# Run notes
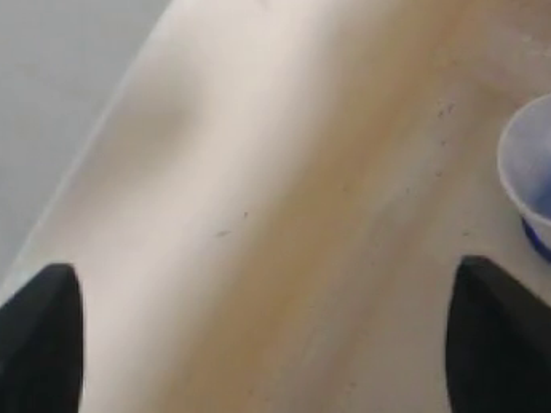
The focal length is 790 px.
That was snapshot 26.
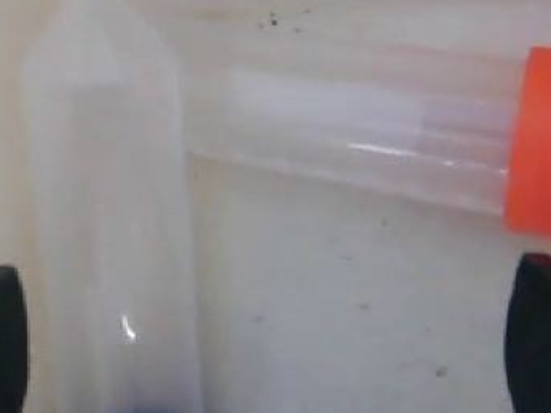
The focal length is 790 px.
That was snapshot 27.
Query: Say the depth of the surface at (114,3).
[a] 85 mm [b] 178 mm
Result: b
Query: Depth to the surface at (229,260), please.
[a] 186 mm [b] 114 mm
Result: a
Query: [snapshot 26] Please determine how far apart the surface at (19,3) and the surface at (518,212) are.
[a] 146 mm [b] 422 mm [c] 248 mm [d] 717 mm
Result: c
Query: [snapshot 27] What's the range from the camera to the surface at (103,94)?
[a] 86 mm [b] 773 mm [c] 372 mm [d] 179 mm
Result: d
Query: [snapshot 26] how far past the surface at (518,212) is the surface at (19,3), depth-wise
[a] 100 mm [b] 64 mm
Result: a
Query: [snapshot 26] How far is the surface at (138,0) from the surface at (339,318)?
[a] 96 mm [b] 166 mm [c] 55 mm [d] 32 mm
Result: b
